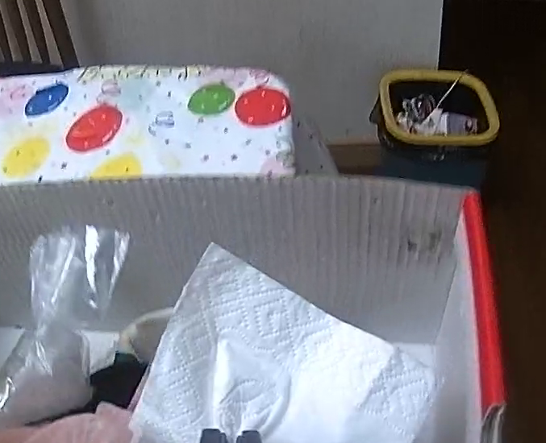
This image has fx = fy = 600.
Can you tell how far pixel (172, 369) is from the camera? [inches]
=> 6.4 inches.
How much distance separates the camera from pixel (318, 80)? [inches]
=> 49.1 inches.
Between pixel (318, 80) and pixel (110, 134), what's the distance? [inches]
=> 35.2 inches.
Let me know the depth of pixel (110, 134). [inches]
=> 16.2 inches.
Pixel (372, 66) is how far from the camera? [inches]
=> 47.8 inches.
